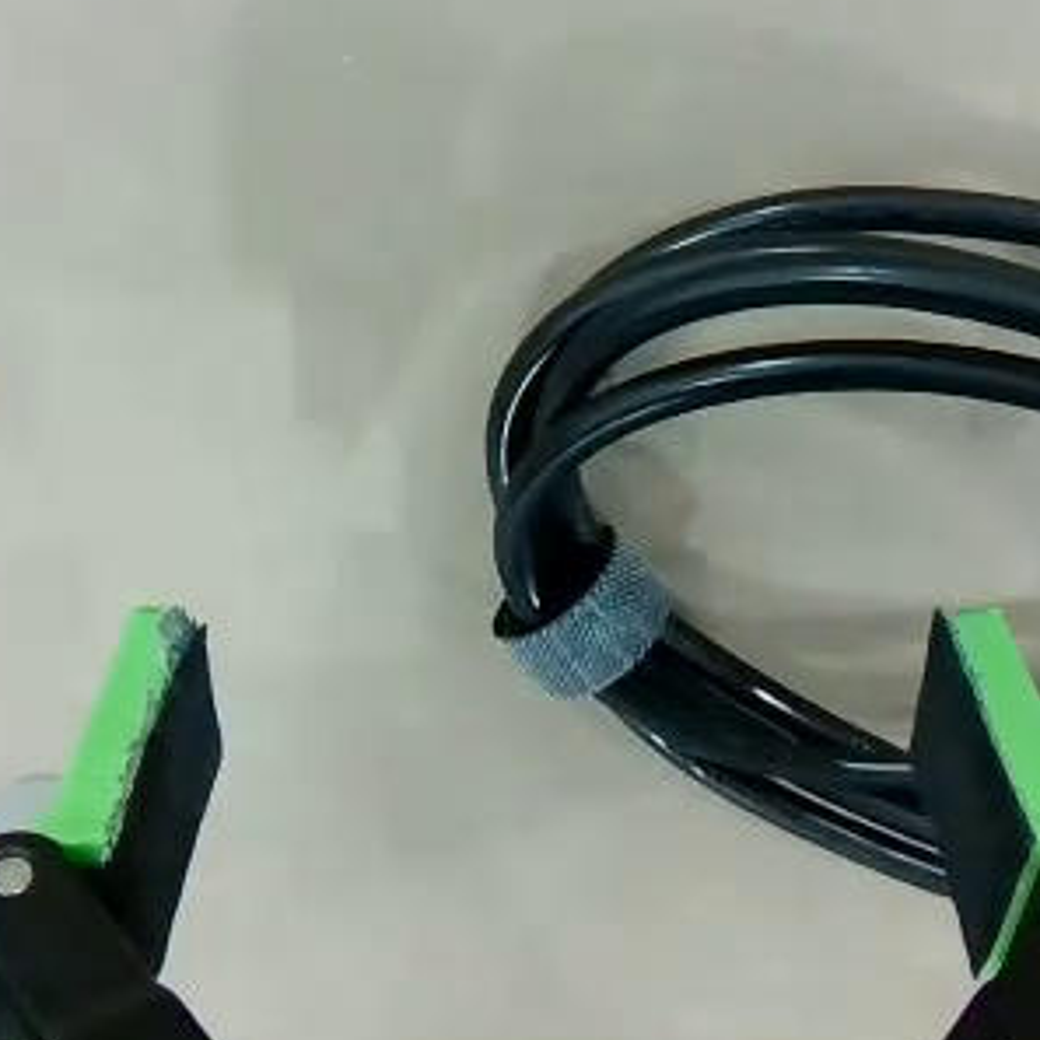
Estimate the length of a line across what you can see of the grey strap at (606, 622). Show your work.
Actual size ≈ 2.1 cm
Endpoints: (535, 681), (660, 579)
Size in the image = √((660 - 535)² + (681 - 579)²) = 161 px
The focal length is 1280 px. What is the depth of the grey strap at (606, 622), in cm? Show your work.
Depth = focal length · actual size / size in the image = 1280 · 2.1 / 161 = 16.7 cm
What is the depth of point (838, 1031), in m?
0.217
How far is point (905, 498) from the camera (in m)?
0.177
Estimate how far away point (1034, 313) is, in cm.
14.6
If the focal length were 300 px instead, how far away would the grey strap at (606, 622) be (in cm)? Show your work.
Depth = focal length · actual size / size in the image = 300 · 2.1 / 161 = 3.9 cm
